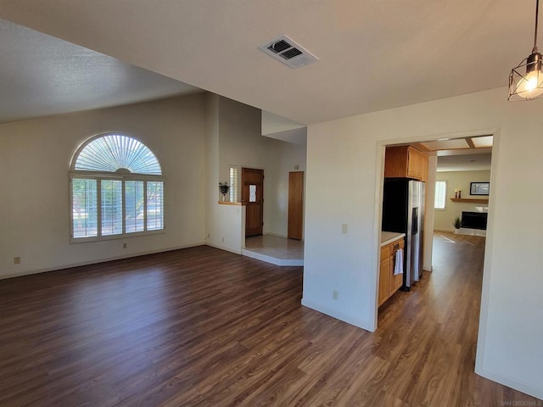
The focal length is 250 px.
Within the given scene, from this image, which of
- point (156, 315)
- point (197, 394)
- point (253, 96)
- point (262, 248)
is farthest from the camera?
point (262, 248)

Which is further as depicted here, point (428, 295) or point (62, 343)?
point (428, 295)

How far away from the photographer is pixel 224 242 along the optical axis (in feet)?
21.1

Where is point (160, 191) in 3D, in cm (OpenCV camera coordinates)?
(-276, -31, 611)

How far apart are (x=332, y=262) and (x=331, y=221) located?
53 centimetres

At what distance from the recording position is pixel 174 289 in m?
3.91

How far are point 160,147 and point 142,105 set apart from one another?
1.00 meters

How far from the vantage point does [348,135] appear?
9.76ft

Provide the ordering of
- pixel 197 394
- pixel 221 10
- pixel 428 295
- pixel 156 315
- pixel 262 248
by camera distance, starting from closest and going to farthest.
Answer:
pixel 221 10, pixel 197 394, pixel 156 315, pixel 428 295, pixel 262 248

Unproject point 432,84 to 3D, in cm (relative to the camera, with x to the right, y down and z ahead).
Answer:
(132, -98, 201)

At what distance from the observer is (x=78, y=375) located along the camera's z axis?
6.90 feet

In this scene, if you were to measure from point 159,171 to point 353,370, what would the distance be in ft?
18.6

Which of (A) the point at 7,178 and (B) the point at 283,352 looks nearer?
(B) the point at 283,352

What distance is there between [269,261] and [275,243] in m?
1.25

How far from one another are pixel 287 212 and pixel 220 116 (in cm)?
335

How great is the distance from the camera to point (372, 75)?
1.89 m

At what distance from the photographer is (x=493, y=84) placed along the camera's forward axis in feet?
6.52

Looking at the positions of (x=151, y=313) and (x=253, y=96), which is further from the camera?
(x=151, y=313)

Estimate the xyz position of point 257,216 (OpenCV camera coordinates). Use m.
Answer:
(-0.44, 0.41, 7.68)

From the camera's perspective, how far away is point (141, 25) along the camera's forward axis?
1.28m

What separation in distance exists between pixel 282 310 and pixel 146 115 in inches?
207

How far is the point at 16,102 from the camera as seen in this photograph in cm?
279

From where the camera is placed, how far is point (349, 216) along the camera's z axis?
299cm
